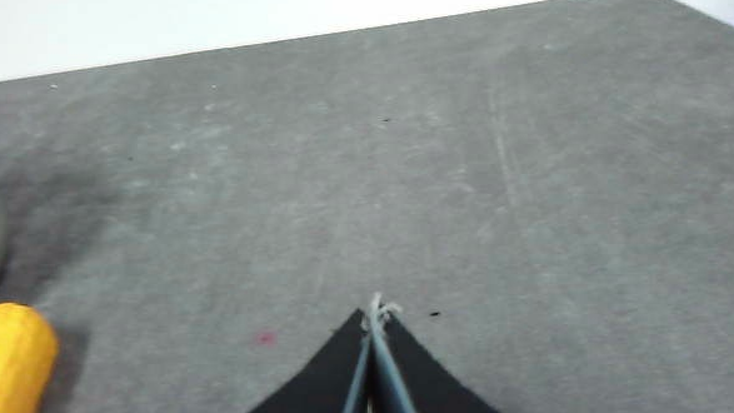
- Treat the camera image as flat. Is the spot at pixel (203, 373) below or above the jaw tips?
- below
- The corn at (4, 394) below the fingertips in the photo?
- yes
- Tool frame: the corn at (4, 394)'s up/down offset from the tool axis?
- down by 9.1 cm
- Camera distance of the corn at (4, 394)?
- 24.6 cm
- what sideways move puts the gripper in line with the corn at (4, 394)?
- left by 16.2 cm
